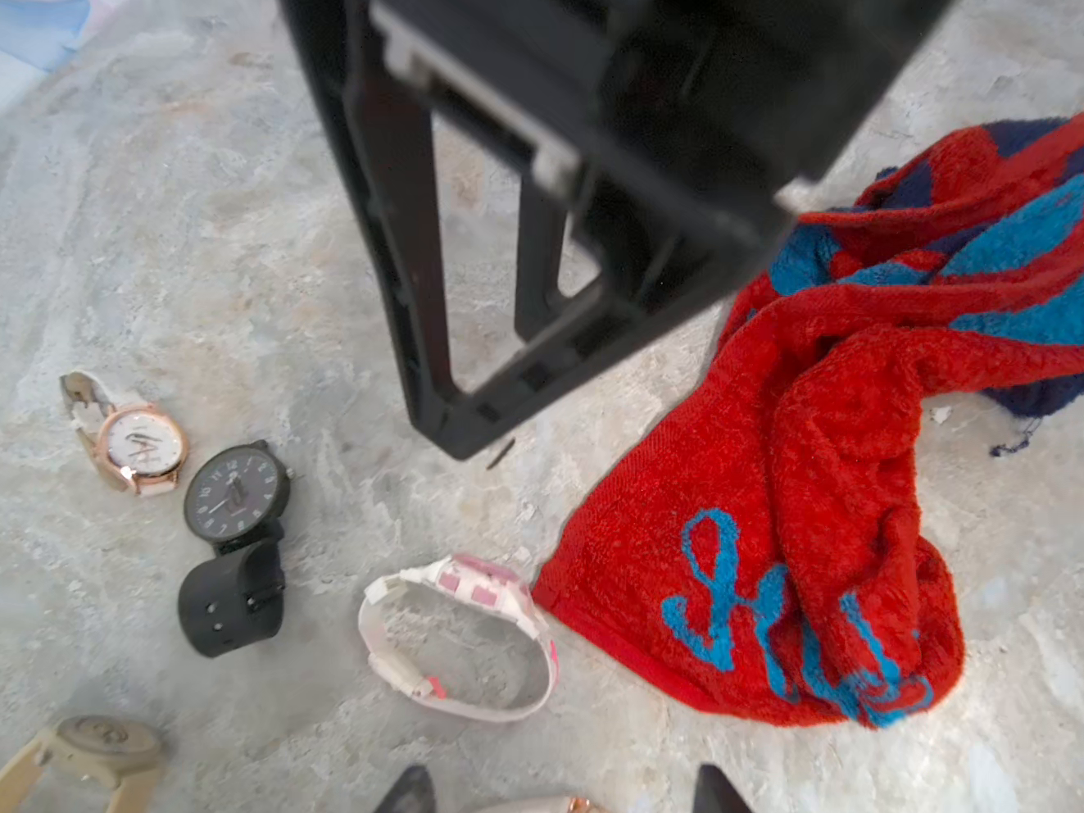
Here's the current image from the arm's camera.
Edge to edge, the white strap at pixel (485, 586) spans 64 millimetres.
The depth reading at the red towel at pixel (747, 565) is 193 millimetres.
